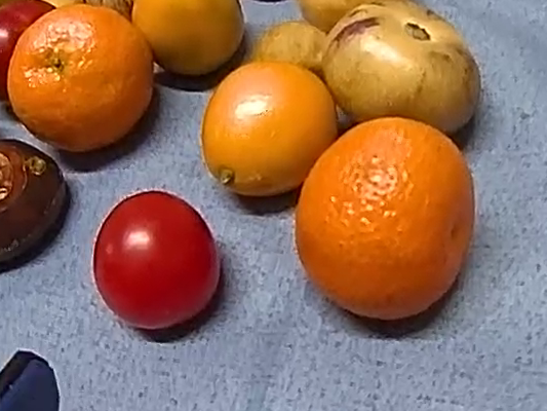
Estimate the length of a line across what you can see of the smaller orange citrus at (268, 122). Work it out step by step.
True size ≈ 3.7 cm
Edge pixels: (221, 183), (309, 70)
Size in the image = √((309 - 221)² + (183 - 70)²) = 143 px
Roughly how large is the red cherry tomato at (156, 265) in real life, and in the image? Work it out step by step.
True size ≈ 3.2 cm
Edge pixels: (130, 196), (179, 324)
Size in the image = √((179 - 130)² + (324 - 196)²) = 137 px
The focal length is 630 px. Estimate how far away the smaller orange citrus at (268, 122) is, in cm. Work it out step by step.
Depth = focal length · true size / size in the image = 630 · 3.7 / 143 = 16.3 cm
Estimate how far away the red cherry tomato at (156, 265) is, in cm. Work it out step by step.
Depth = focal length · true size / size in the image = 630 · 3.2 / 137 = 14.7 cm
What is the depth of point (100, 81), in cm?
17.1
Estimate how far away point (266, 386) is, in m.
0.136
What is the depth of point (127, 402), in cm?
13.6
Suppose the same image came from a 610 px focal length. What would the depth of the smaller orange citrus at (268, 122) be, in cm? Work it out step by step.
Depth = focal length · true size / size in the image = 610 · 3.7 / 143 = 15.8 cm
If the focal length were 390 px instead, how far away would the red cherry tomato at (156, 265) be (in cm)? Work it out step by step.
Depth = focal length · true size / size in the image = 390 · 3.2 / 137 = 9.1 cm
